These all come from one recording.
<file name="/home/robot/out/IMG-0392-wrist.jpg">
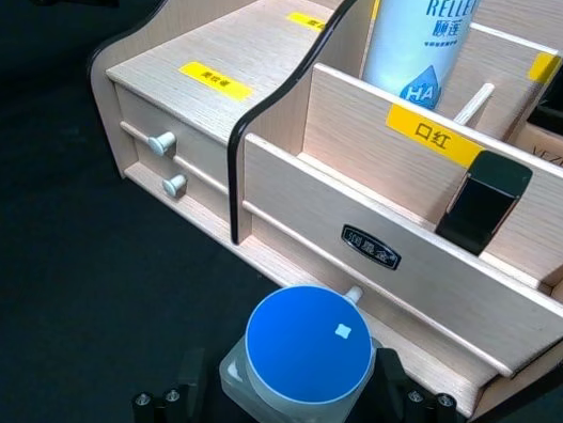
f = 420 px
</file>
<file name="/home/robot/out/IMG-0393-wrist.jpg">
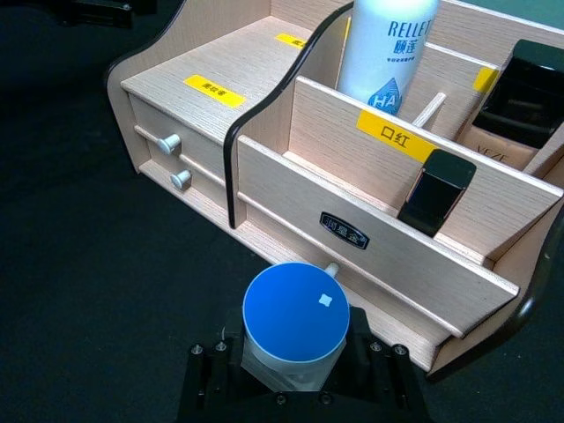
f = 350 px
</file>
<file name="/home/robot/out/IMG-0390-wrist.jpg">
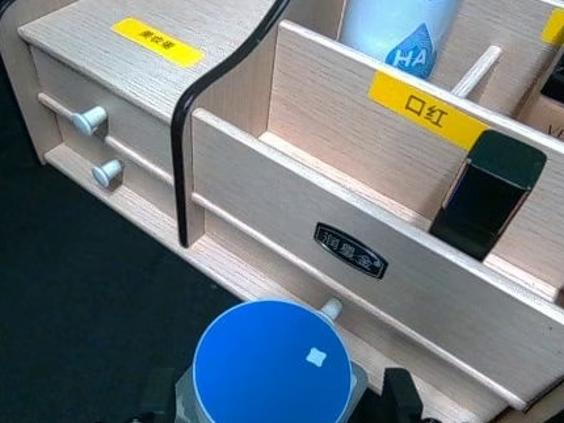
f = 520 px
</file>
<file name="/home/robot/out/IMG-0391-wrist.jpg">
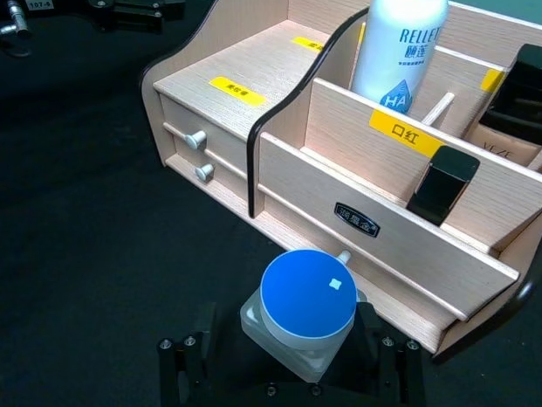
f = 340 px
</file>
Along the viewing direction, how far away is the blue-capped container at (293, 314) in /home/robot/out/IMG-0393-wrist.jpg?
14.9 centimeters

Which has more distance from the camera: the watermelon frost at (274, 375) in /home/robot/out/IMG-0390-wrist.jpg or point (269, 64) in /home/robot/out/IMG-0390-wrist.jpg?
point (269, 64) in /home/robot/out/IMG-0390-wrist.jpg

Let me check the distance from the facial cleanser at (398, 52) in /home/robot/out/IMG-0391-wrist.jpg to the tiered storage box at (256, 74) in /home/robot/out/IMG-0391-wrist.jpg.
12.0 centimeters

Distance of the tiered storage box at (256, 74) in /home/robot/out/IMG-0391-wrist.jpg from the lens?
28.1 centimeters

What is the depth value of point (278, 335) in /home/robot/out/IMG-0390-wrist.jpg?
18.0 centimeters

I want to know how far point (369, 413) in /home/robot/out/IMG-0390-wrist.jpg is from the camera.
22.3 centimeters

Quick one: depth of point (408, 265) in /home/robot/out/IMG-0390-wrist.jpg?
17.9 centimeters

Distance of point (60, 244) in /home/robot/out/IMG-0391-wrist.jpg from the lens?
26.6 centimeters

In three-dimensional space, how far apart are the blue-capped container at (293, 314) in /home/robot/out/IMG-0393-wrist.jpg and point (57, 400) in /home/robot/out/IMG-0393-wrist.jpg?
14.7 centimeters

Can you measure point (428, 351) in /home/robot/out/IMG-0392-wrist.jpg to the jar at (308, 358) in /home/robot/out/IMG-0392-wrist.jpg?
8.6 centimeters

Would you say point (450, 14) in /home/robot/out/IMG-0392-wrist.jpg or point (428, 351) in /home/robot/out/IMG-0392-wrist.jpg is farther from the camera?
point (428, 351) in /home/robot/out/IMG-0392-wrist.jpg

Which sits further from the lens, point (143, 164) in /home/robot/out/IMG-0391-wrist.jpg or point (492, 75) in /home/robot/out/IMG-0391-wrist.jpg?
point (143, 164) in /home/robot/out/IMG-0391-wrist.jpg

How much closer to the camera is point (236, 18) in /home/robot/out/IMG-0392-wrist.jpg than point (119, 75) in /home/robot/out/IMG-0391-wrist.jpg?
11.8 centimeters

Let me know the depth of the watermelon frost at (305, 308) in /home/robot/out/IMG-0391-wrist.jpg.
18.2 centimeters

